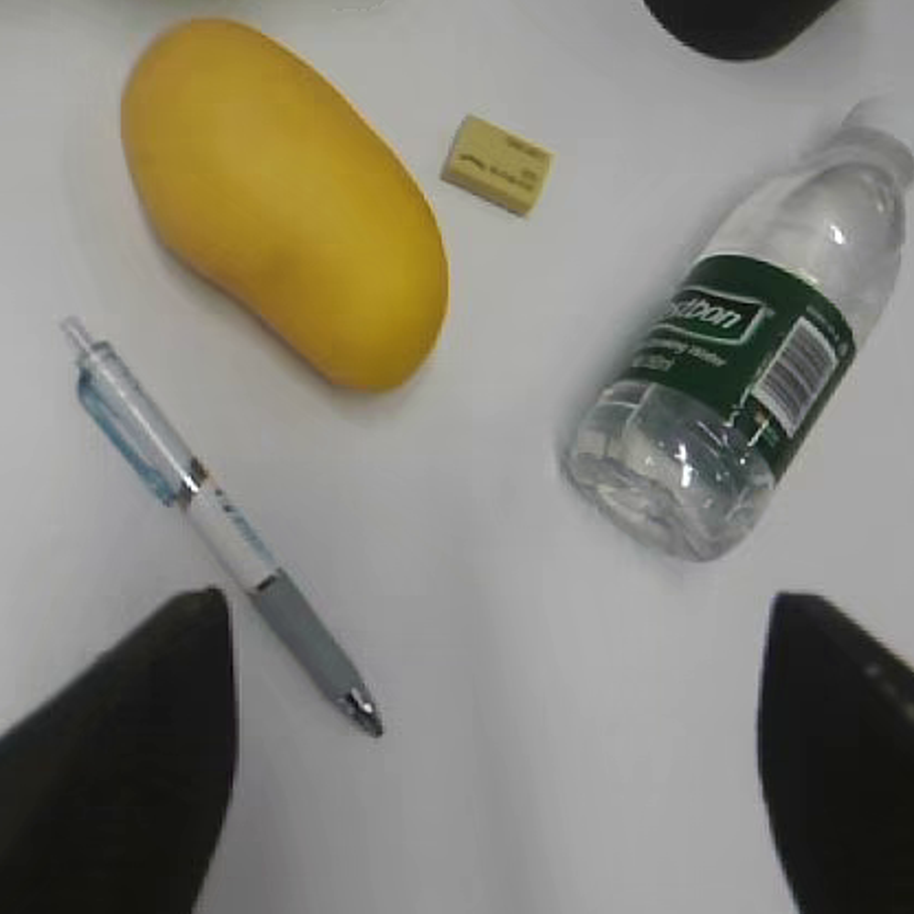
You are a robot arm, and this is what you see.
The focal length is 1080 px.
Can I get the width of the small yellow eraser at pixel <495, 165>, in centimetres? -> 3.2 cm
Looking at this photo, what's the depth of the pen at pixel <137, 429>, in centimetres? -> It's about 30.2 cm away.
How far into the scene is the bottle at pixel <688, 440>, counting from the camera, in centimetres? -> I'd say 30.6 cm.
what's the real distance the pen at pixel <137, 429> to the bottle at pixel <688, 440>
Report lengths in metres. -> I'd say 0.155 m.
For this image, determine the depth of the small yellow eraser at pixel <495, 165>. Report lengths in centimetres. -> It's roughly 35.2 cm from the lens.
